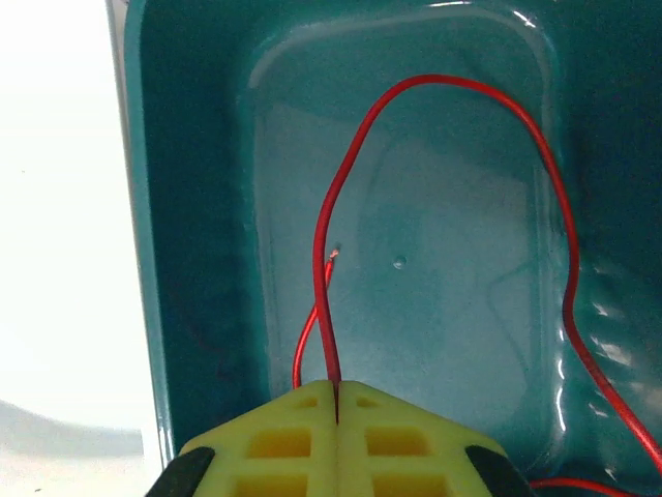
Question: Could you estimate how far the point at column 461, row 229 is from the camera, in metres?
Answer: It's 0.176 metres away.

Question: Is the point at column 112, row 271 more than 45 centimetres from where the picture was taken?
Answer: no

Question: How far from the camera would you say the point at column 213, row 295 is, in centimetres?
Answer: About 16.3 centimetres from the camera.

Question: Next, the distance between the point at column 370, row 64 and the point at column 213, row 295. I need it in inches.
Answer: Just about 4.7 inches.

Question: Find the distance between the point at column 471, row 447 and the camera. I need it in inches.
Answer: Close to 2.5 inches.

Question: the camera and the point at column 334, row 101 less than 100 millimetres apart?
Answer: no

